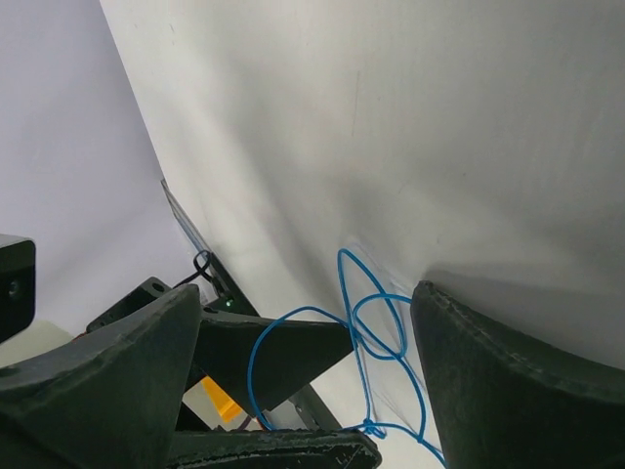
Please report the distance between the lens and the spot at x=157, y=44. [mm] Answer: 330 millimeters.
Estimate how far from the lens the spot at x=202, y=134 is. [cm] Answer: 32.8 centimeters.
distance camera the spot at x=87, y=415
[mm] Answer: 72 millimeters.
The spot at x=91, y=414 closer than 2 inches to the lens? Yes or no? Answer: No.
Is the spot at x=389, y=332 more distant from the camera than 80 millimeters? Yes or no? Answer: Yes.
